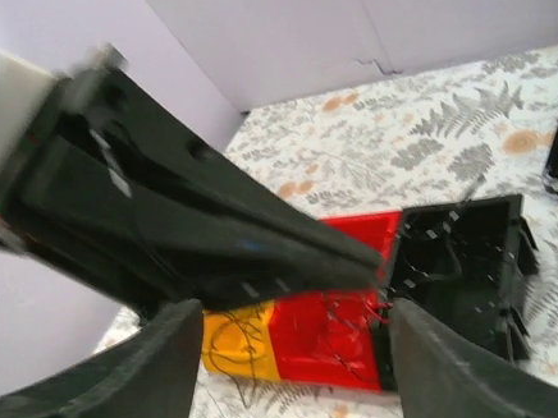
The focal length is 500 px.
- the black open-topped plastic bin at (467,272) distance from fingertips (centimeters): 40.7
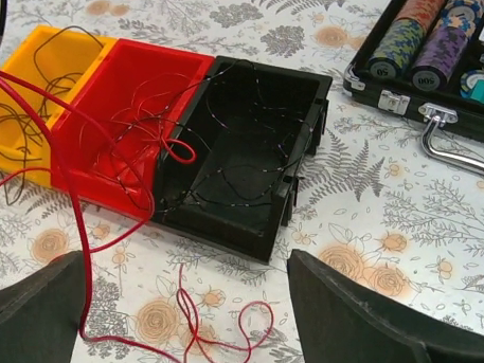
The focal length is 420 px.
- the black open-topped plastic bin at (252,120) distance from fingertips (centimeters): 34.2
